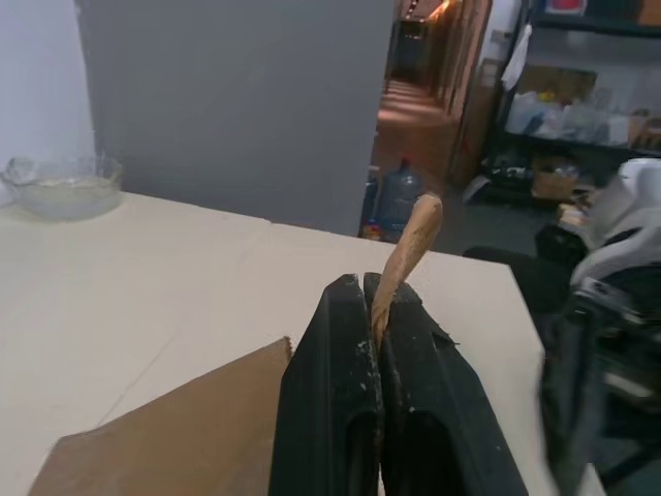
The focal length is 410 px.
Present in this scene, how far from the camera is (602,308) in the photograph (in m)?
0.165

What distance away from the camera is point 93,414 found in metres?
0.322

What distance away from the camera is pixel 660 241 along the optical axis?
0.566 ft

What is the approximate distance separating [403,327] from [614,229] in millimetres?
203

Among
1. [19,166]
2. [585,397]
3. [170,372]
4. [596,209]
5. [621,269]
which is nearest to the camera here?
[585,397]

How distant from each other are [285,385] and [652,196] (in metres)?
0.236

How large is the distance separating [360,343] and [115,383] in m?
0.362

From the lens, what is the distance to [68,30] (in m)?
0.686

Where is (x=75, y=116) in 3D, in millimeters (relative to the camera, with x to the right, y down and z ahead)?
(-465, -246, 740)

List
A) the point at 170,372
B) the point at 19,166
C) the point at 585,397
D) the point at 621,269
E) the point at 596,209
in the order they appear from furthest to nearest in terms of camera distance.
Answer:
the point at 19,166, the point at 170,372, the point at 596,209, the point at 621,269, the point at 585,397

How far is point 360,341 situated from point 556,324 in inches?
5.52

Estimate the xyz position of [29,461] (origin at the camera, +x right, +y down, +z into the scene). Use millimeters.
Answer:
(-210, 148, 283)

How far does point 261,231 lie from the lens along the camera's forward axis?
0.664 meters

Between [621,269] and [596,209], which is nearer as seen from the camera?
[621,269]

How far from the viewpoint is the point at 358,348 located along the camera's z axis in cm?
6.4

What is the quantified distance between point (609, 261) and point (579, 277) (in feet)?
0.045

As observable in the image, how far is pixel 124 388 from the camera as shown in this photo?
1.151 ft

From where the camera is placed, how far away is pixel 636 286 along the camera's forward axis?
17.0 cm

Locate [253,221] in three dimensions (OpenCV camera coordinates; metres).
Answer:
(-0.129, -0.049, 0.693)

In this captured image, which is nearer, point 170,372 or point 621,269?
point 621,269

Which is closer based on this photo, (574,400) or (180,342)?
(574,400)

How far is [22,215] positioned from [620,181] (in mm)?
747

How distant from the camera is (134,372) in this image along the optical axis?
14.51 inches
